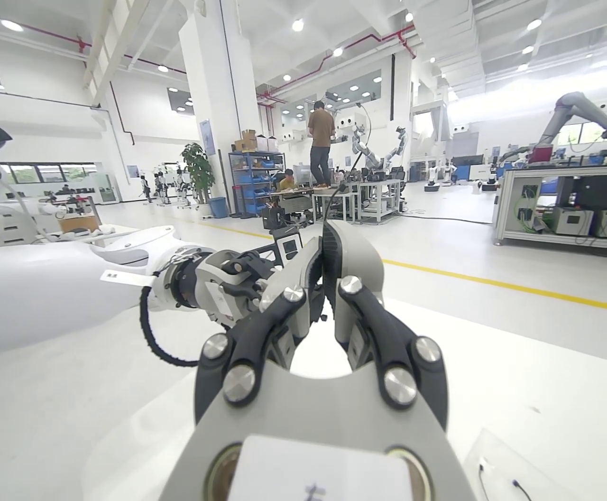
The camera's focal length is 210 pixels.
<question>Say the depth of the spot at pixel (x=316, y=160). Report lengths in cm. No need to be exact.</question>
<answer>Roughly 396 centimetres.</answer>
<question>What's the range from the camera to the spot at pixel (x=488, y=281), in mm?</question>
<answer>Roughly 1894 millimetres.</answer>
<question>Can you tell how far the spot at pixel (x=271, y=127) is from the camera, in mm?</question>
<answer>Roughly 7292 millimetres.</answer>
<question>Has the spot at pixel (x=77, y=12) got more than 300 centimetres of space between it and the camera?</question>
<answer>Yep.</answer>
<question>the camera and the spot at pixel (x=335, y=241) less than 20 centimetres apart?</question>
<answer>Yep.</answer>
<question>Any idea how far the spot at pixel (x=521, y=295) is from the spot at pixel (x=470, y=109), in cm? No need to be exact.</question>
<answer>Roughly 680 centimetres.</answer>
